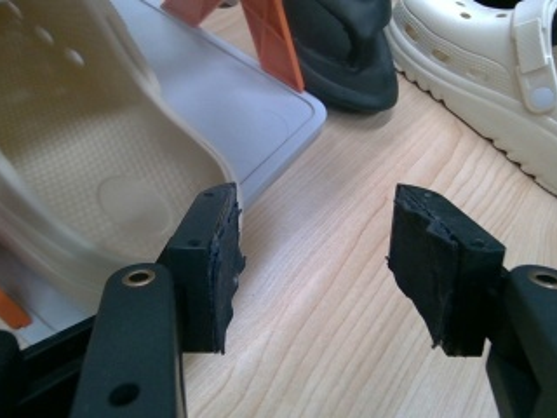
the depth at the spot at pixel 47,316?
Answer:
It's roughly 168 mm from the lens.
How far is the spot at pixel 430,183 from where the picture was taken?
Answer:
That's 289 mm.
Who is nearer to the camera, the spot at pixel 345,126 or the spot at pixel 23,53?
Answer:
It's the spot at pixel 23,53.
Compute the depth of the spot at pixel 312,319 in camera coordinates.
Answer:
Estimated at 206 mm.
